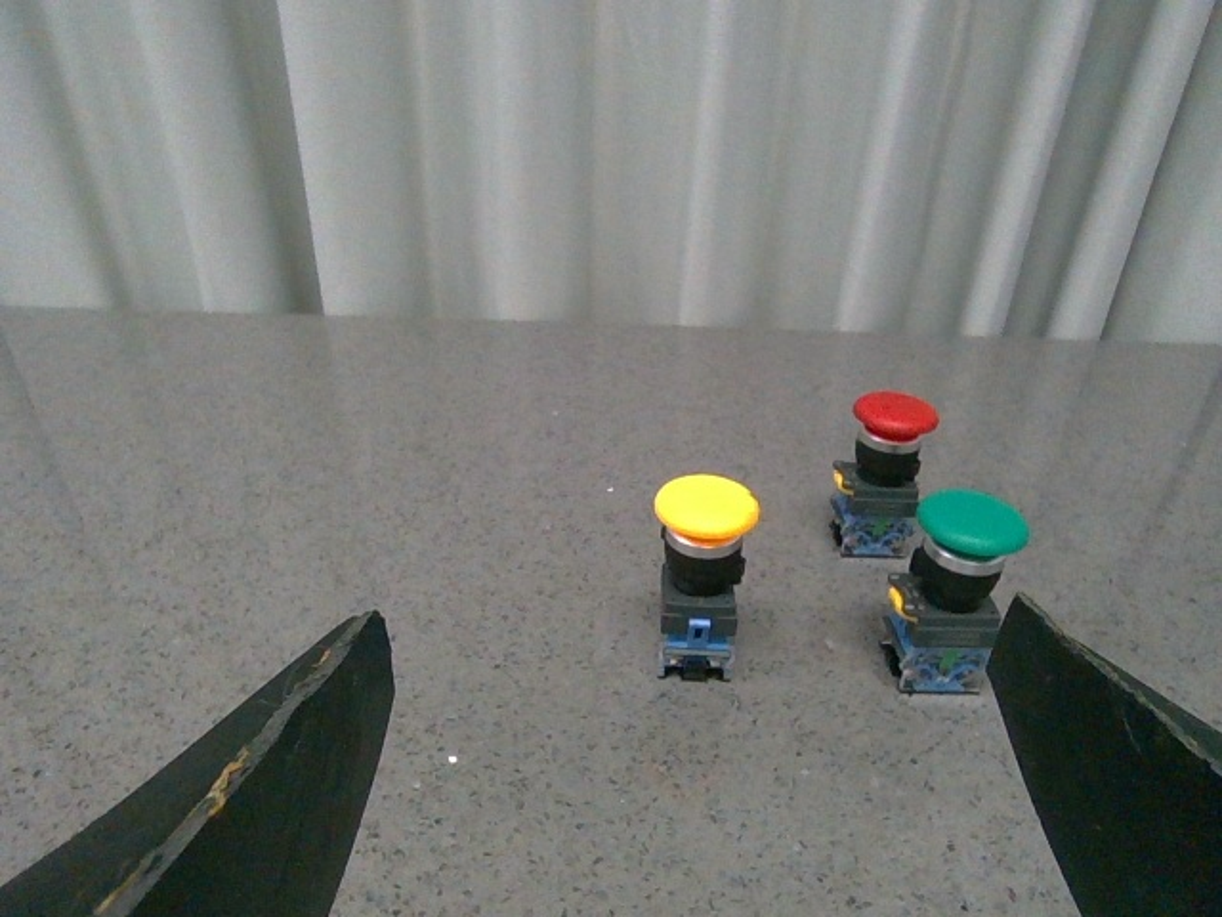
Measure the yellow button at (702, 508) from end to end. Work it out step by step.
Actual span ≈ 3.7 cm
Opposite edges: (655, 508), (758, 508)
Span in pixels = 758 - 655 = 103 px
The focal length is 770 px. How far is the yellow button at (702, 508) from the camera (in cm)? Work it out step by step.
Distance from the camera = focal length · actual span / span in pixels = 770 · 3.7 / 103 = 27.7 cm
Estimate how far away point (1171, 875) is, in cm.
7.2
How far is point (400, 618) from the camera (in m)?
0.328
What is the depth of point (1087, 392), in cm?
57.6
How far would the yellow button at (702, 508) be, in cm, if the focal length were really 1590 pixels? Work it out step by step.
Distance from the camera = focal length · actual span / span in pixels = 1590 · 3.7 / 103 = 57.1 cm
